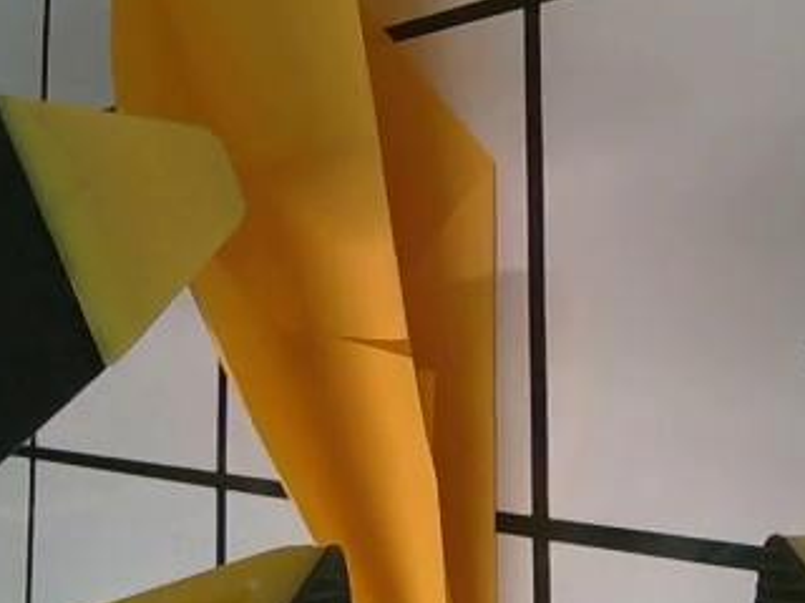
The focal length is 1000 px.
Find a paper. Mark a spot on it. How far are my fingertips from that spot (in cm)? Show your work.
Where the fingertips would meet: pixel (554, 593), depth ~ 9.3 cm
Paper: pixel (345, 302), depth ~ 18.7 cm
Ahead = object depth - fingertip depth = 18.7 - 9.3 = 9.4 cm
Right of the fingertips ~ -3.7 cm
Down from the fingertips ~ -2.0 cm
Total distance = sqrt(ahead**2 + right**2 + down**2) = sqrt(9.4**2 + (-3.7)**2 + (-2.0)**2) = 10.3 cm
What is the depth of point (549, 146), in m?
0.187
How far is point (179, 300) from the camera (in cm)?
25.9
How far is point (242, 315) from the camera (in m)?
0.193
